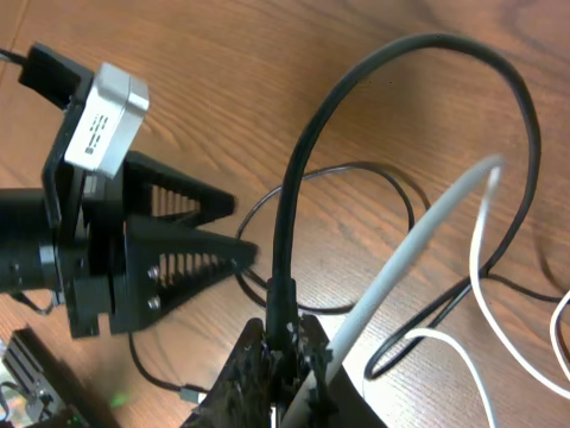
### Is it the case that the surface at (182,24) lies farther from the camera than the surface at (539,360)? Write 1 for yes and 0 for no.
1

### Please tell me whether the surface at (11,176) or the surface at (244,319) is farther from the camera. Tell me briefly.
The surface at (11,176).

### what depth is the surface at (424,370) at
Tell me briefly.
34.6 cm, roughly.

### Does the surface at (550,230) or the surface at (354,29) sit farther from the camera? Answer in a sentence.
The surface at (354,29) is the more distant one.

### What distance is there between the surface at (354,29) and the surface at (11,176)? Tell me briefly.
Estimated: 65.7 cm.

